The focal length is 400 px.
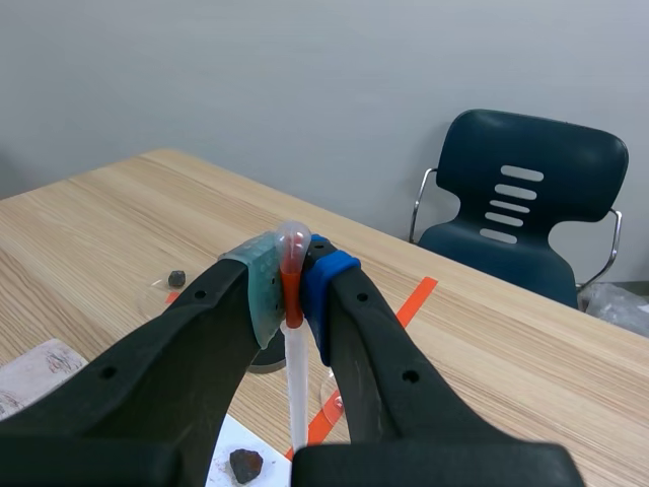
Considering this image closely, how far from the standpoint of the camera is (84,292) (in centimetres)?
50.3

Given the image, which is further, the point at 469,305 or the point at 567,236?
the point at 567,236

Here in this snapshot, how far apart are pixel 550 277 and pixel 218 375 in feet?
3.856

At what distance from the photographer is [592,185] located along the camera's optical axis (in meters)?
0.982

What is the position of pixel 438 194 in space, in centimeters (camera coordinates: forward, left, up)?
(125.6, -34.0, 15.1)

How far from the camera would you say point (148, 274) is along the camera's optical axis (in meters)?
0.539

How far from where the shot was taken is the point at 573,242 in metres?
1.515

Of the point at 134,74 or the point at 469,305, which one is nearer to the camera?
the point at 469,305

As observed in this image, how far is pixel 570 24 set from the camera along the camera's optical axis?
38.29 inches

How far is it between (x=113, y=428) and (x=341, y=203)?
1238 mm

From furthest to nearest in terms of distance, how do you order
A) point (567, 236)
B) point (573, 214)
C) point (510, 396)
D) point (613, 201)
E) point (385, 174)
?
point (567, 236)
point (385, 174)
point (573, 214)
point (613, 201)
point (510, 396)

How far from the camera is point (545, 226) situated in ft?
3.715

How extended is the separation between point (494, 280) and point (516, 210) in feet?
2.137

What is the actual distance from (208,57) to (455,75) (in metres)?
0.640

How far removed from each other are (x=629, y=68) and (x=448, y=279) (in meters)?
0.936

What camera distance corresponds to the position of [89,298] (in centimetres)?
49.5

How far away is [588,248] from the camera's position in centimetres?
153.6

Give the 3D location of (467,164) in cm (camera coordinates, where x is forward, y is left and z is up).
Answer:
(109.0, -37.7, 21.2)

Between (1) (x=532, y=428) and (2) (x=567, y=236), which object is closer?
(1) (x=532, y=428)

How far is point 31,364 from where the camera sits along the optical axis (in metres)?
0.391

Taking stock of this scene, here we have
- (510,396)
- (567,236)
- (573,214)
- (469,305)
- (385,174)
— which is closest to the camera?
(510,396)

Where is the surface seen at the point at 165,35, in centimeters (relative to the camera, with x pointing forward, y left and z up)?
(94.4, 39.7, 49.8)

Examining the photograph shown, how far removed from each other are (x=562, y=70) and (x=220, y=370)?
124.4 cm
